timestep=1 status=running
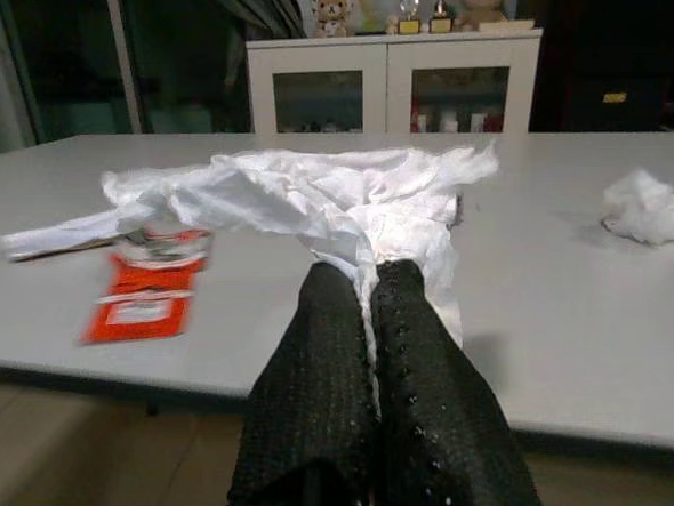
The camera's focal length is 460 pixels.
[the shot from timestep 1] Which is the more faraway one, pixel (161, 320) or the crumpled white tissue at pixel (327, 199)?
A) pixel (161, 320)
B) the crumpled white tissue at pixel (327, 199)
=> A
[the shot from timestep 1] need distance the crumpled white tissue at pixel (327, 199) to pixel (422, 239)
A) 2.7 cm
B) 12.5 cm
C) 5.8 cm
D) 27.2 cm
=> A
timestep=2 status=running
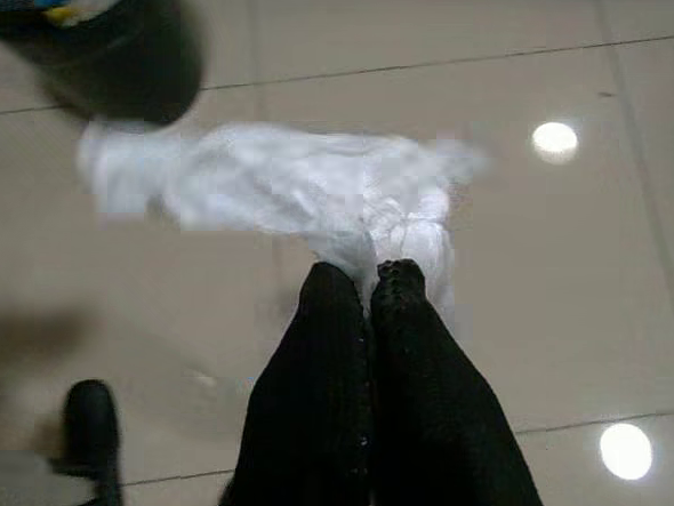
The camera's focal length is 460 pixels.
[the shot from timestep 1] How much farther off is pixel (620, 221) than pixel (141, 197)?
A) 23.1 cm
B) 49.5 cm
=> A
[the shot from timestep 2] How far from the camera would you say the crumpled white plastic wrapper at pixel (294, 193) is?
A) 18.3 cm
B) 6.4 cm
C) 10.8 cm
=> C
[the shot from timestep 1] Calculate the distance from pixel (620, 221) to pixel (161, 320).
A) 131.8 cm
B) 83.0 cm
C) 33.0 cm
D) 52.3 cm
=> C
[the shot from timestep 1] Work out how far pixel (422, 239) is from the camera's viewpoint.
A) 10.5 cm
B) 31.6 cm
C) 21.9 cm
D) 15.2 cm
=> A
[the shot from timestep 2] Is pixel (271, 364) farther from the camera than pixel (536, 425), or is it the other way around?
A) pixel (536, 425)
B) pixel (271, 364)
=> A
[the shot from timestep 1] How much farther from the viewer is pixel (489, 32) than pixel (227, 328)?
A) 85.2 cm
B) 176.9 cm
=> A
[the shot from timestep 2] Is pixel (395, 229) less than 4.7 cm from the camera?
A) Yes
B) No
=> B
